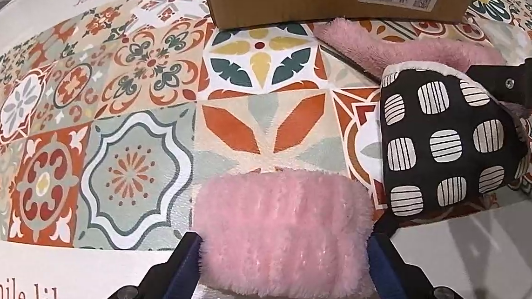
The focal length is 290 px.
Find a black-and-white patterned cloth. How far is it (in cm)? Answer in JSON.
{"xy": [452, 144], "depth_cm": 12.2}
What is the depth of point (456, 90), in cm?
11.7
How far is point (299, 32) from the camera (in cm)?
21.1
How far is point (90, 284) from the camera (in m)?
0.136
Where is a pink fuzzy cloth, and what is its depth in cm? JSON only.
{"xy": [287, 233], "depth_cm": 10.2}
